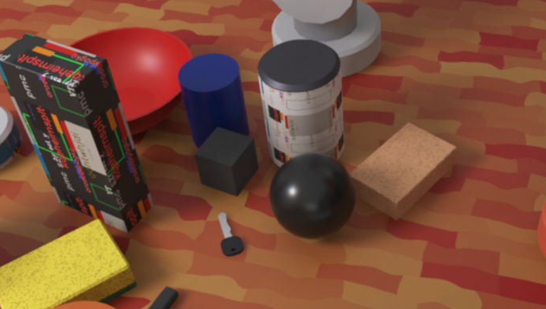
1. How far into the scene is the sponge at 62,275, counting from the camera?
about 60.8 cm
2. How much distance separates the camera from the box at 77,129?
about 59.3 cm
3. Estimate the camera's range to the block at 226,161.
about 66.9 cm
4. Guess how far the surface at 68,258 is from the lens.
about 62.0 cm
